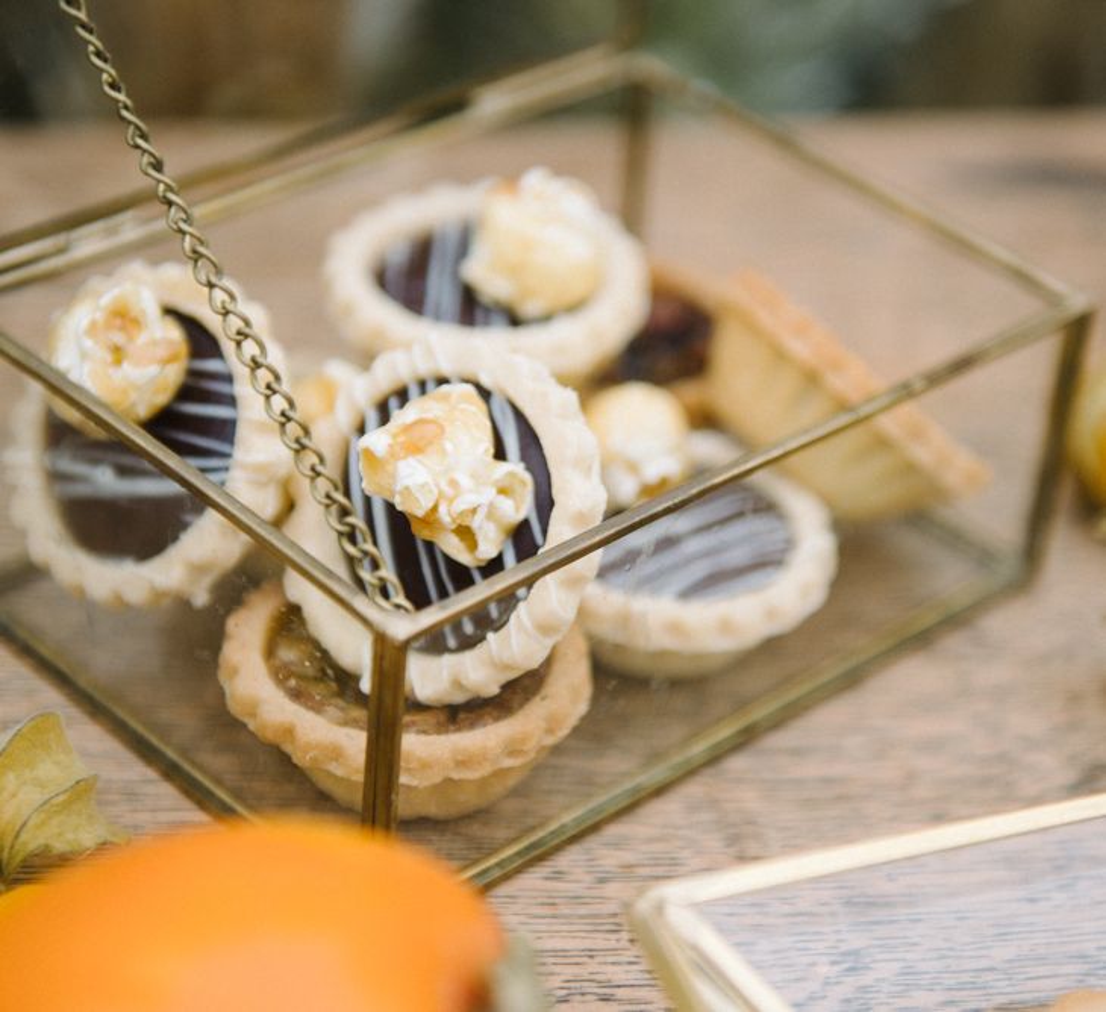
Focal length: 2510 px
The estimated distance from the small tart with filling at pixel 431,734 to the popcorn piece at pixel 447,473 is 0.039 meters.
